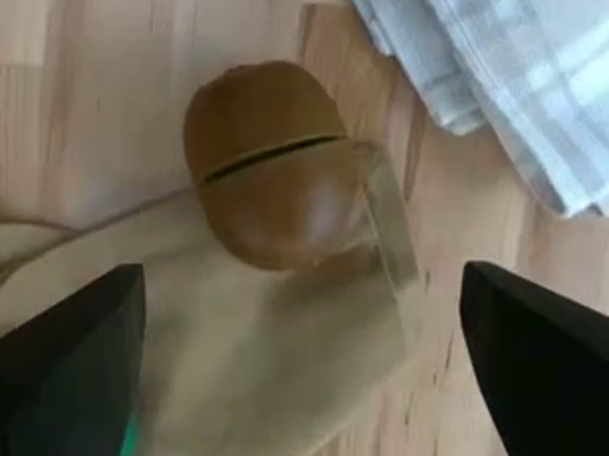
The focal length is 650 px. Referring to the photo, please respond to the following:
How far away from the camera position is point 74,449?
7.5 cm

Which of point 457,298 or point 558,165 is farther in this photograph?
point 457,298

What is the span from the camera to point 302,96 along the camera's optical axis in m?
0.193

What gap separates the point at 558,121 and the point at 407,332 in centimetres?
8.8

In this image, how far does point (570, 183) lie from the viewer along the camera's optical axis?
221 mm

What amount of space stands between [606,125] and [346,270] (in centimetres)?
10.1

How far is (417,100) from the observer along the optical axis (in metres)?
0.233

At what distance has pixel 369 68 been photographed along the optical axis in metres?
0.229

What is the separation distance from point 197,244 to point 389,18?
0.103 meters

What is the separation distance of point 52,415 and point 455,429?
0.712 feet

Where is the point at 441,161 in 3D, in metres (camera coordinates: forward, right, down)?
(0.239, 0.049, -0.025)

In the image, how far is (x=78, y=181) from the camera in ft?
0.734

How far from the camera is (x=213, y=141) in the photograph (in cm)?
19.0

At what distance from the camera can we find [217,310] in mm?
229

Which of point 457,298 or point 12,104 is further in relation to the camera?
point 457,298

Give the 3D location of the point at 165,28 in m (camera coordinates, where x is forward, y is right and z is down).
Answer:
(0.217, -0.049, -0.070)

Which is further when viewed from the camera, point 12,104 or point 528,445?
point 12,104
